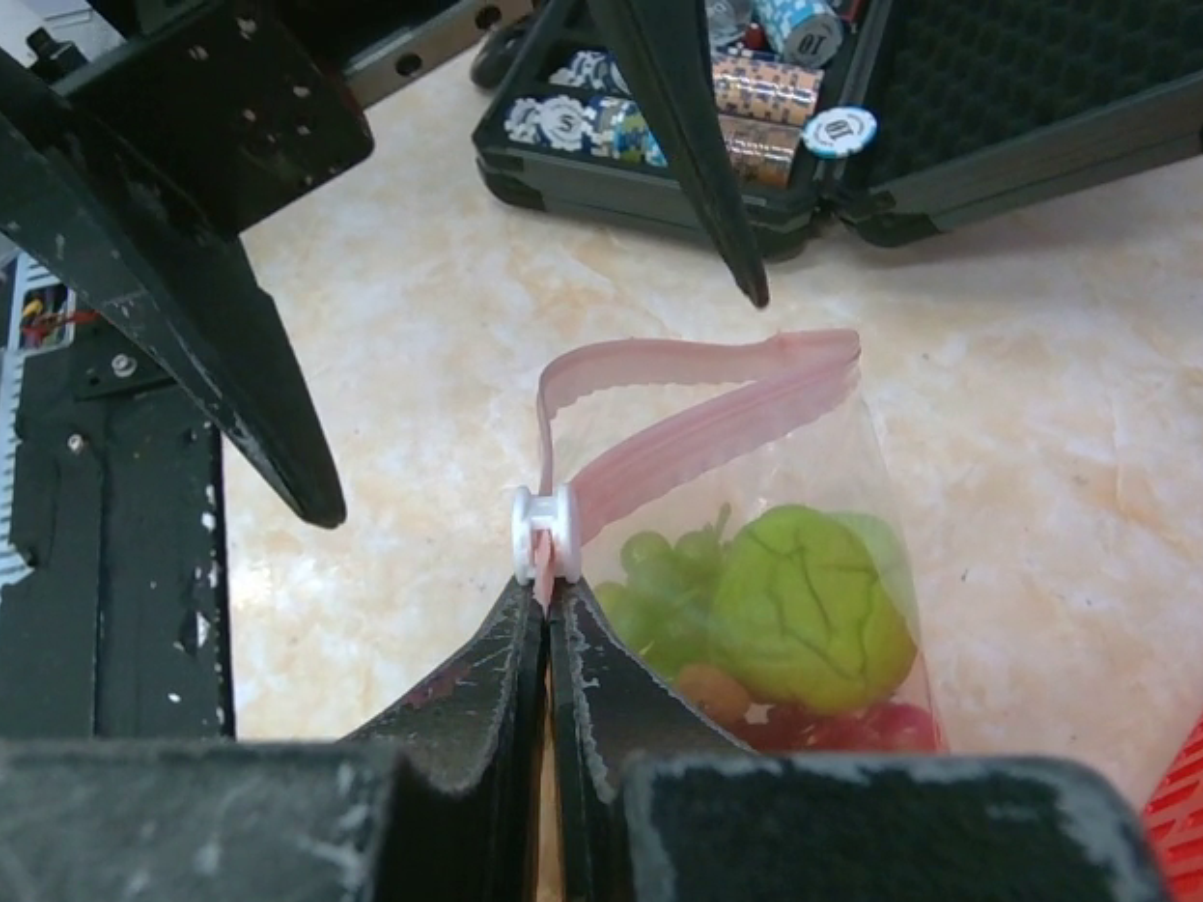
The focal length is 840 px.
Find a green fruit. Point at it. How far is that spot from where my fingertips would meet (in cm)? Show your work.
Where the fingertips would meet: at (549, 585), depth ≈ 14.9 cm
Green fruit: at (813, 638), depth ≈ 24.6 cm
Forward = object depth − fingertip depth = 24.6 − 14.9 = 9.7 cm
Right of the fingertips ≈ 7.5 cm
Down from the fingertips ≈ 2.9 cm
Total distance = √(forward² + right² + down²) = √(9.7² + 7.5² + 2.9²) = 12.6 cm
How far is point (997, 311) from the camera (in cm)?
47.5
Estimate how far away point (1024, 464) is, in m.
0.429
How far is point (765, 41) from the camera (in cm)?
52.1
